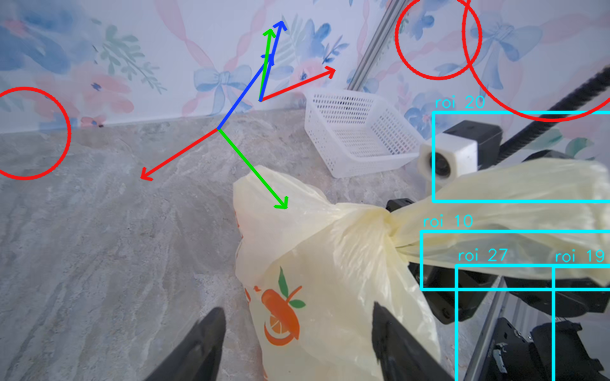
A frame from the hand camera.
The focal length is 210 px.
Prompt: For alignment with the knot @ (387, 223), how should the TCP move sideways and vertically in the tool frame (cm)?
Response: 5.9 cm to the right / 0.6 cm up.

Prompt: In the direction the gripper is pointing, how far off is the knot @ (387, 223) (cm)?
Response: ~5.8 cm.

